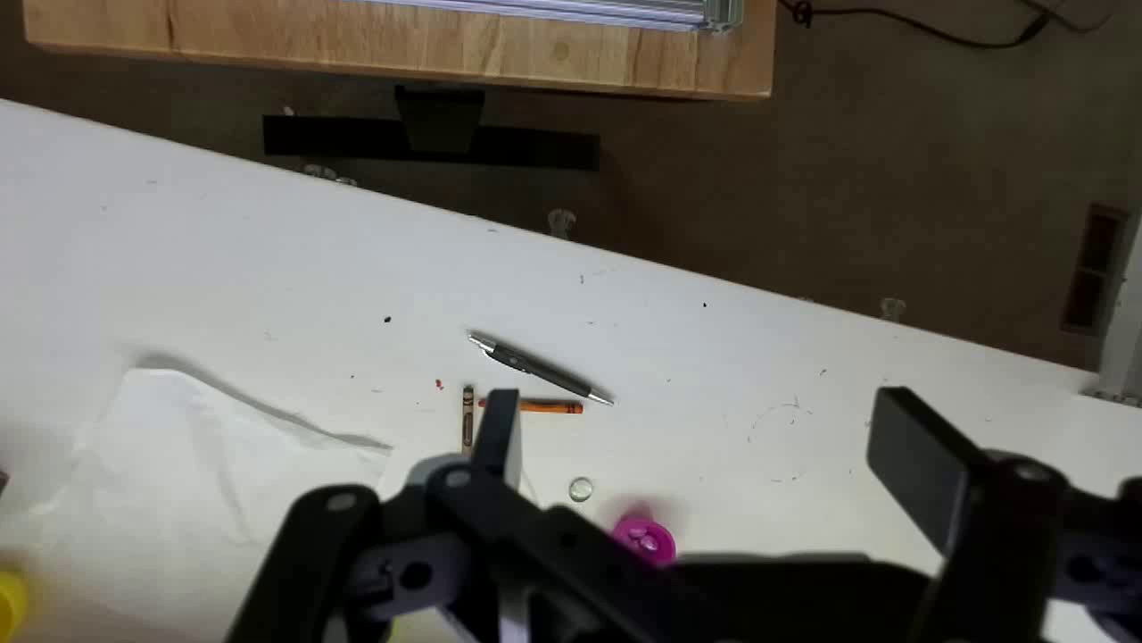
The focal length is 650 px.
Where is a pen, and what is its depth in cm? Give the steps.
Pixel: (540, 369)
Edges: (468, 337), (610, 404)
Size in pixels = sqrt((610 - 468)^2 + (404 - 337)^2) = 157 px
Physical size: about 13.6 cm
Distance from the camera = focal length * physical size / size in pixels = 650 * 13.6 / 157 = 56.3 cm
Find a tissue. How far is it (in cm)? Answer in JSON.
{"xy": [195, 499], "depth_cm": 51.7}
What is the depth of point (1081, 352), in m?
1.609
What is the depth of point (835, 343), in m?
0.608
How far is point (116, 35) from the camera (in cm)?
53.5
